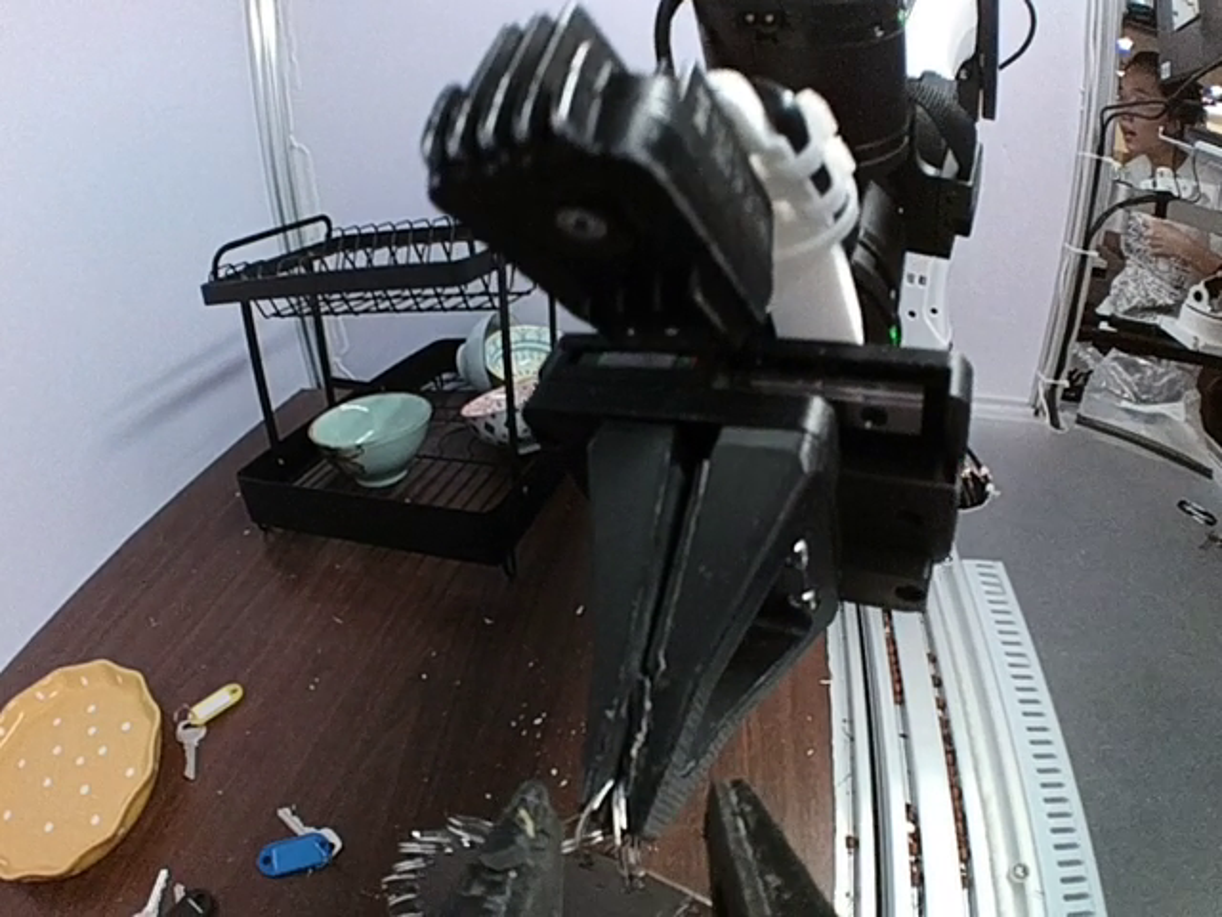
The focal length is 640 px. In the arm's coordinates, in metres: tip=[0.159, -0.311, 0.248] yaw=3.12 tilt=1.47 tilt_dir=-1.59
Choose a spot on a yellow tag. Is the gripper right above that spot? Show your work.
Yellow tag: pixel (218, 702)
Going straight down, the gripper lands at: (639, 843)
Error right in the picture ≈ -0.313 m
Error up in the picture ≈ 0.185 m
Picture right, in the arm's axes = (cos(yaw), sin(yaw)) = (cos(3.12), sin(3.12)) = (-1.000, 0.022)
Picture up, in the arm's axes = (-sin(yaw), cos(yaw)) = (-0.022, -1.000)
Move = error right × picture right + error up × picture up = -0.313 × (-1.000, 0.022) + 0.185 × (-0.022, -1.000) = (0.309, -0.192) m
Goal = tip + move = (0.159, -0.311) + (0.309, -0.192) = (0.468, -0.503) m
Distance to move = √(0.309² + (-0.192)²) = 0.364 m
Lined up (within 0.02 m)? 0.364 ≥ 0.02, so no
